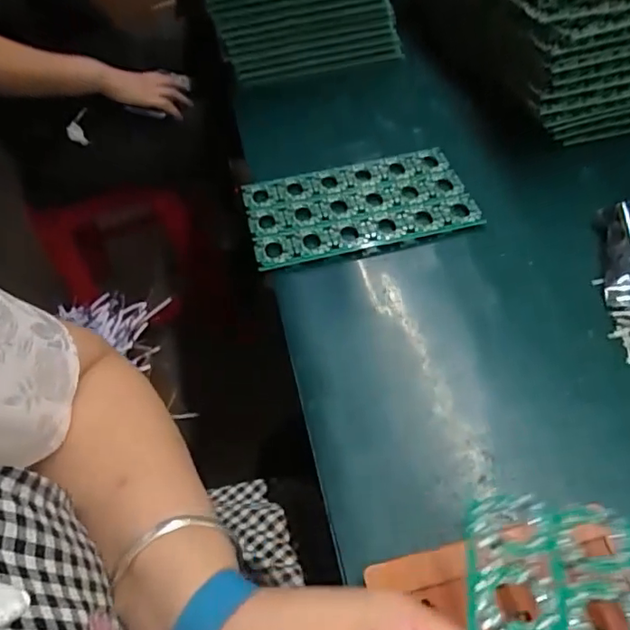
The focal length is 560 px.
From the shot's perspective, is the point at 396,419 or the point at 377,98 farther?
the point at 377,98

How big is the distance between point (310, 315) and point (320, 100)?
391 millimetres

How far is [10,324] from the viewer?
28.1 cm

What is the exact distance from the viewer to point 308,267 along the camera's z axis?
1.575ft

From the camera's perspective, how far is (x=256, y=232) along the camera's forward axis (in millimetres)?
509

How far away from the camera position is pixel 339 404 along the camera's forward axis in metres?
0.390

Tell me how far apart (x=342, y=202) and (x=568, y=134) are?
0.238m

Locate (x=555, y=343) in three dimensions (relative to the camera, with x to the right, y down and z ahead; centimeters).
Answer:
(17.6, 2.1, 40.7)

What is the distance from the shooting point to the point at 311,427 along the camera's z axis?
38.0cm

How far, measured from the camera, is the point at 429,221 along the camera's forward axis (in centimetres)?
50.4

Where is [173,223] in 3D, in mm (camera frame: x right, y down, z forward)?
(-274, -178, 1091)

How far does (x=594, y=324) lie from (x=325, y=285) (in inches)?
8.20

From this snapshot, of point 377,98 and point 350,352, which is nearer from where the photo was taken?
point 350,352

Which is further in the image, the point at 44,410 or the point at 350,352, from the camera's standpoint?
the point at 350,352

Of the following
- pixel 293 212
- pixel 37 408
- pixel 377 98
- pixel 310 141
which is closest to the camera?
pixel 37 408

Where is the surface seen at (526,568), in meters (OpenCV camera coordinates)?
(0.095, 0.114, 0.249)

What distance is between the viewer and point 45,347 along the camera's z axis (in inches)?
11.98

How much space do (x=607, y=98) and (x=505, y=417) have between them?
14.03 inches

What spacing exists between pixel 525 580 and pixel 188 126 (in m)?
0.915

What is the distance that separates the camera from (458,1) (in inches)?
27.21

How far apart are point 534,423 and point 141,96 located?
83.7 centimetres

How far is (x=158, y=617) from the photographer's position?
0.247 meters

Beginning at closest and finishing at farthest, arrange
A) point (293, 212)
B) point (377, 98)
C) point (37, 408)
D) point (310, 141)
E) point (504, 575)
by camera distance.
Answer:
point (504, 575) < point (37, 408) < point (293, 212) < point (377, 98) < point (310, 141)
